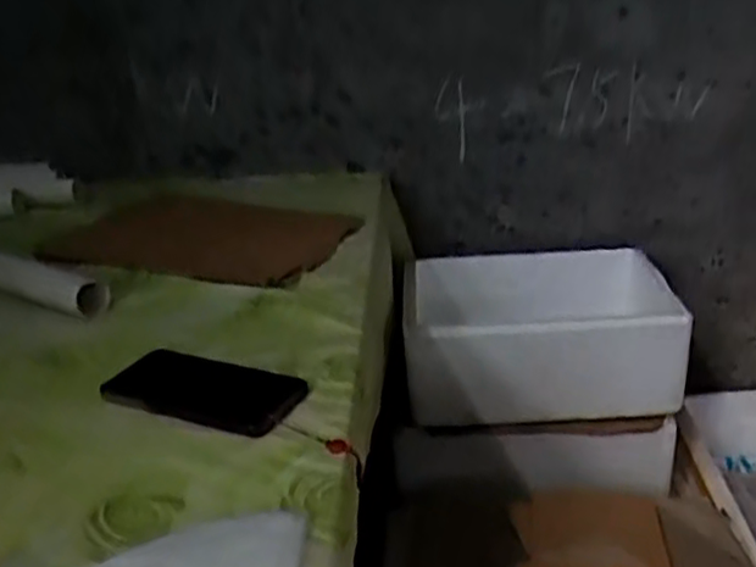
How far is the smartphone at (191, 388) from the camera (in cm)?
67.0
